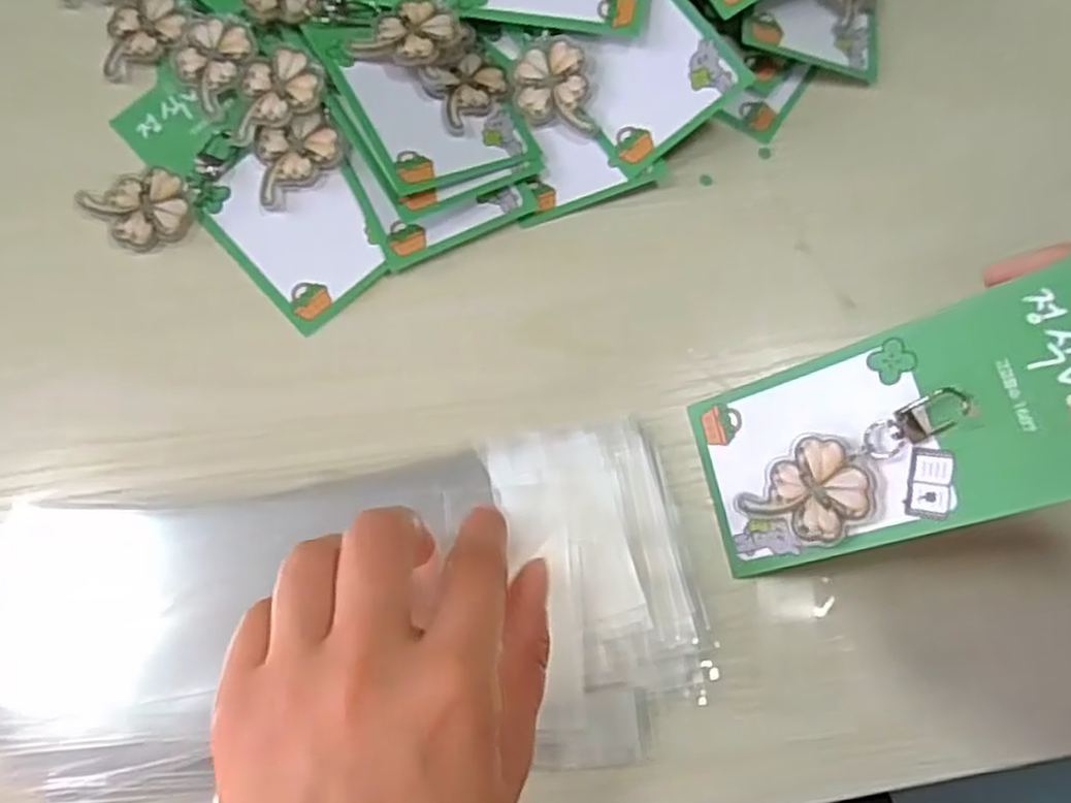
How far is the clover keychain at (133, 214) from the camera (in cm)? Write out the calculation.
Edges: (84, 211), (180, 176)
True size ≈ 4.0 cm
Size in pixels = √((180 - 84)² + (211 - 176)²) = 102 px
Focal length ≈ 770 px
Depth = focal length · true size / size in pixels = 770 · 4.0 / 102 = 30.2 cm
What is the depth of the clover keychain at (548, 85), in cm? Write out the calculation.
Edges: (546, 37), (546, 124)
True size ≈ 3.6 cm
Size in pixels = 124 - 37 = 87 px
Depth = focal length · true size / size in pixels = 770 · 3.6 / 87 = 31.9 cm
